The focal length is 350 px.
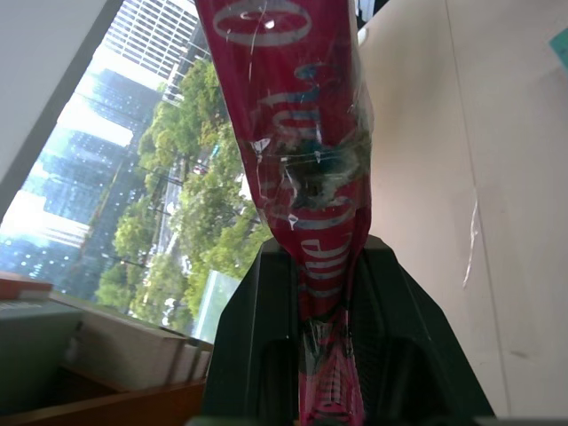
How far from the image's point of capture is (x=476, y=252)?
0.34 m

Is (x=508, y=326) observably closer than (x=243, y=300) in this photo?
No

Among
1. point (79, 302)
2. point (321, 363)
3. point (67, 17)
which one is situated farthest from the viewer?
point (67, 17)

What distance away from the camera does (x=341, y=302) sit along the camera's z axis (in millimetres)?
80

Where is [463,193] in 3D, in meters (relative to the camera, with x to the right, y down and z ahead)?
(0.198, -0.023, 0.383)

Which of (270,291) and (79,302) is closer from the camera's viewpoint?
(270,291)

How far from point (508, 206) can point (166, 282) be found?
30.97 inches

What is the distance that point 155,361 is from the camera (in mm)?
259

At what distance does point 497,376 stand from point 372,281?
0.30 meters

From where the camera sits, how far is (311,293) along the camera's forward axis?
7.7 centimetres

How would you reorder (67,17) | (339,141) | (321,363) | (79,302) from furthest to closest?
(67,17) → (79,302) → (321,363) → (339,141)

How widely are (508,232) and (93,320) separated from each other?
36.4cm

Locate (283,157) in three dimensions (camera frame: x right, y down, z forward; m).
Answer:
(0.000, -0.010, 0.063)

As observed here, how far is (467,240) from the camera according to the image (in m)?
0.36

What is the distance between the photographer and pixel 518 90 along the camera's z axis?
374 mm

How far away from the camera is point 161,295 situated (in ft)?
2.92

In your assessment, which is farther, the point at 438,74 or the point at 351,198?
the point at 438,74

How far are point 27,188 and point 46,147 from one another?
0.341ft

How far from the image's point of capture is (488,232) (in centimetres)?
34.3

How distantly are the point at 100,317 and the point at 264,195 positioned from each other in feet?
0.81

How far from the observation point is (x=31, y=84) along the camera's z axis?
2.605ft

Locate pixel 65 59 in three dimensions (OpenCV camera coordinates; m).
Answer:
(-0.520, -0.367, 0.824)

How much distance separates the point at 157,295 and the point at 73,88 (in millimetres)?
547
